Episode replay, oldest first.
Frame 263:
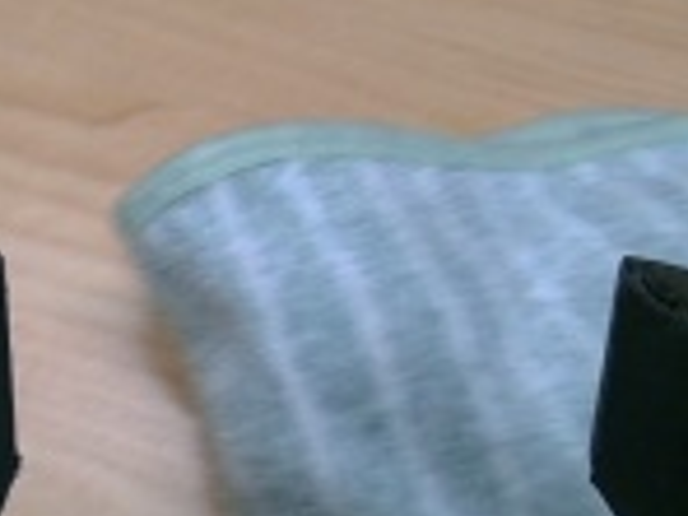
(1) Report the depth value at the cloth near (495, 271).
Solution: The cloth near (495, 271) sits about 17 centimeters away.
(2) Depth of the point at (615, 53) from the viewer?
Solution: Approximately 24 centimeters.
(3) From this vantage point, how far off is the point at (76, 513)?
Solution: It's about 16 centimeters away.
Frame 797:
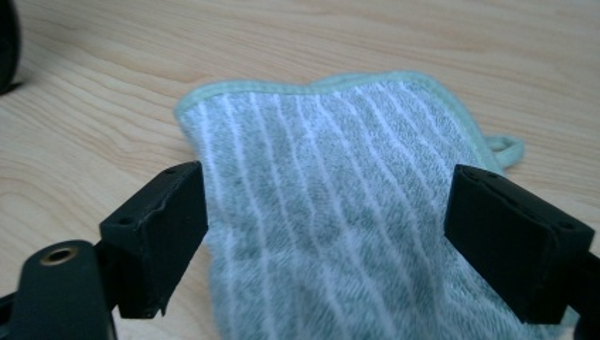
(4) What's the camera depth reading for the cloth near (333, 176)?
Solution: Estimated at 13 centimeters.
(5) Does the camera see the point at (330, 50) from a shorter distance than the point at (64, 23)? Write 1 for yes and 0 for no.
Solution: 1
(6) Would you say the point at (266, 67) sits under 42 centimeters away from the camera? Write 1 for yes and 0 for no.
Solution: 1
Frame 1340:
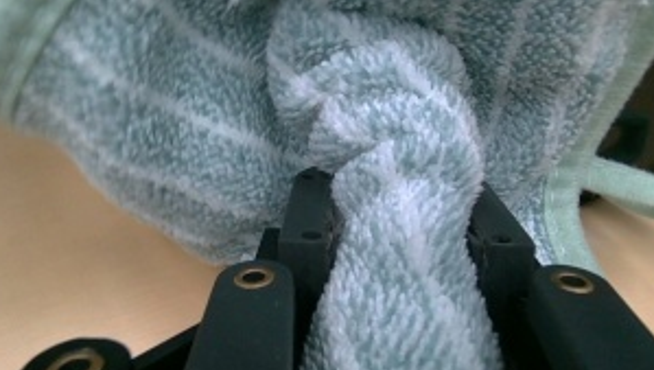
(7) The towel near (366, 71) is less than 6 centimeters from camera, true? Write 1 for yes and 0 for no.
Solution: 0
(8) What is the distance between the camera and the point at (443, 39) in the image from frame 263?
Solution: 25 centimeters from the camera.
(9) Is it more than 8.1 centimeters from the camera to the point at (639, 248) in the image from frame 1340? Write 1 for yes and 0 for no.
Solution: 1
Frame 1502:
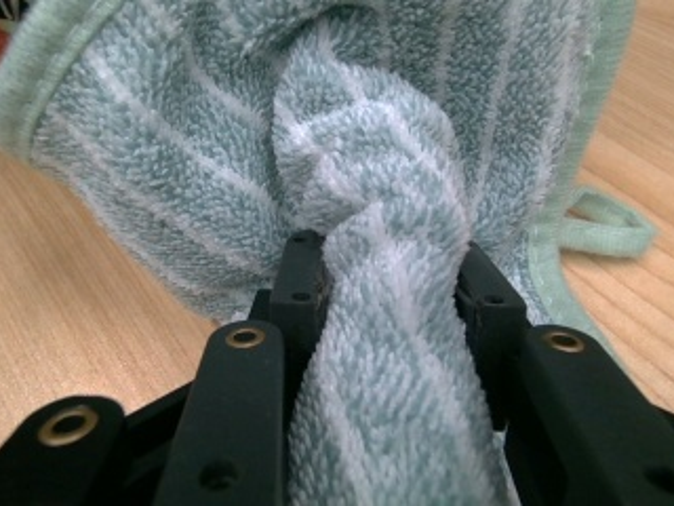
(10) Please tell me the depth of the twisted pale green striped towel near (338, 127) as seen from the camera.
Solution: Around 9 centimeters.
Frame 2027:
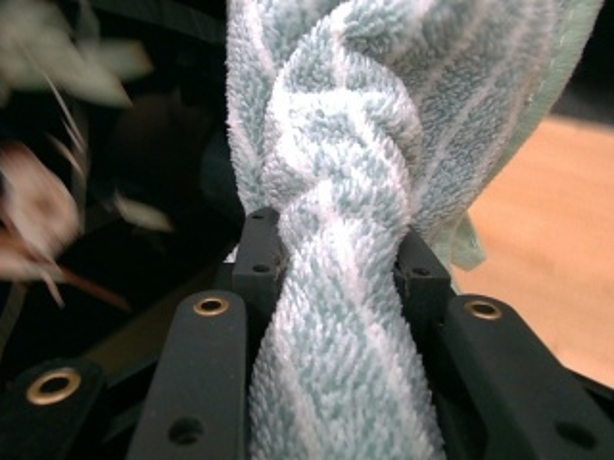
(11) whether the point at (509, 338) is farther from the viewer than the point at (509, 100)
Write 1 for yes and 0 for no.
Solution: 0
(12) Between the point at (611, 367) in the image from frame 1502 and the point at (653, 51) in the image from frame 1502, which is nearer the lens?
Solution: The point at (611, 367) in the image from frame 1502 is the nearer one.
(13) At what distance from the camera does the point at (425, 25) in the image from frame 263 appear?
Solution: Somewhere near 25 centimeters.
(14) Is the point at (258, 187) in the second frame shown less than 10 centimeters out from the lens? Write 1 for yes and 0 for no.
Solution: 0
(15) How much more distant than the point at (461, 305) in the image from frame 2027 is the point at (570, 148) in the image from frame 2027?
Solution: Just about 29 centimeters.
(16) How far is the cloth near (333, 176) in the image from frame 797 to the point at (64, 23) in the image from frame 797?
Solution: I'd say 27 centimeters.
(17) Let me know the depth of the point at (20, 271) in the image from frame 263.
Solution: Close to 20 centimeters.
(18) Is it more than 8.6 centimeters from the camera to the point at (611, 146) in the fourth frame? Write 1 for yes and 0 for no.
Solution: 1
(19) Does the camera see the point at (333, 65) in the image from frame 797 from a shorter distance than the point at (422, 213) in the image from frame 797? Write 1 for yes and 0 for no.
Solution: 0
